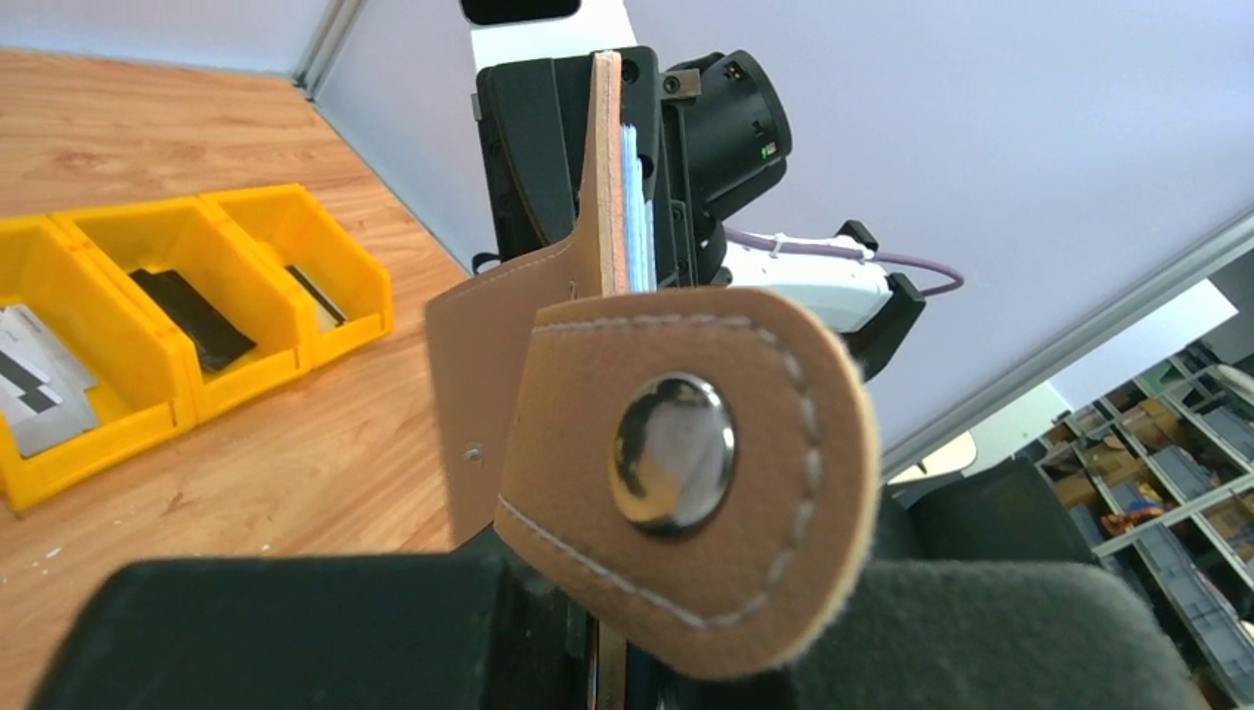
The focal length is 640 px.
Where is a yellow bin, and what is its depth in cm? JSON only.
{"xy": [163, 235], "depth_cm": 56.3}
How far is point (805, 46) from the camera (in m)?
0.763
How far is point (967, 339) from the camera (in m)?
0.807
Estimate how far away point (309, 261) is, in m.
0.693
